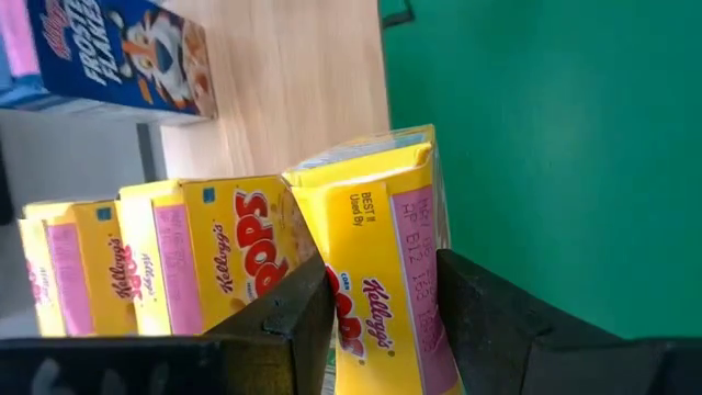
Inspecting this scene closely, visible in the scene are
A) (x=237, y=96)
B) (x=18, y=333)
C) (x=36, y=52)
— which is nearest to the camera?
(x=36, y=52)

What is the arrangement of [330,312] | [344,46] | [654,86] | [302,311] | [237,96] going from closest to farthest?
1. [302,311]
2. [330,312]
3. [344,46]
4. [237,96]
5. [654,86]

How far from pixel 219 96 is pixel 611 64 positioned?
1.105 ft

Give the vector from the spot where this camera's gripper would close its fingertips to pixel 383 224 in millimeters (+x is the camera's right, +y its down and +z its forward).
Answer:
(-3, -14, -28)

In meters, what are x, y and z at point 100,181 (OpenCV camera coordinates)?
(-1.230, -0.095, 1.706)

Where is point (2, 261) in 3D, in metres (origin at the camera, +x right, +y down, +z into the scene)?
(-2.027, 0.349, 2.033)

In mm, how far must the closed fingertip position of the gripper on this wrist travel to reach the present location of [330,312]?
27

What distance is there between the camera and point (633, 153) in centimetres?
31.4

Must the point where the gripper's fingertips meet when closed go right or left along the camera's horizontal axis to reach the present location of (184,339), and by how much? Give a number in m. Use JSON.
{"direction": "left", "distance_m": 0.027}

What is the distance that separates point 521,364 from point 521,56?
1.129ft

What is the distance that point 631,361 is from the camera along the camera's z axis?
39 mm

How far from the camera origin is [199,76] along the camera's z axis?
0.26 metres

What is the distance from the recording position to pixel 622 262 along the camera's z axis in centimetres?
32.6

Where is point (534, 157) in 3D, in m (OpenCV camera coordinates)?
(0.173, -0.042, 0.340)

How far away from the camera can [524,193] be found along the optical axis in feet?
1.14

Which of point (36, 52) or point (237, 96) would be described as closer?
point (36, 52)

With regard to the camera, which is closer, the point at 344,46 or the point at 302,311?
the point at 302,311

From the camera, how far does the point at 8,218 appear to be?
6.368 feet

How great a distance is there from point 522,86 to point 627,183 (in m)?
0.13

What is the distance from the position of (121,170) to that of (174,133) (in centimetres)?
165.9

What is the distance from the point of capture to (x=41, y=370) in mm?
36

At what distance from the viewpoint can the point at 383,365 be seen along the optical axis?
3.56 inches

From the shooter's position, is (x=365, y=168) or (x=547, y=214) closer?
(x=365, y=168)

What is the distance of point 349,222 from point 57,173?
229.6 cm

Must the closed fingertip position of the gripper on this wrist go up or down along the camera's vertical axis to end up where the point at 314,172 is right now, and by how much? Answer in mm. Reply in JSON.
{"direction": "up", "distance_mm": 26}

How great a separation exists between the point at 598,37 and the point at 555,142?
96 mm

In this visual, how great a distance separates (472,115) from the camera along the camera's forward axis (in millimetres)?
354
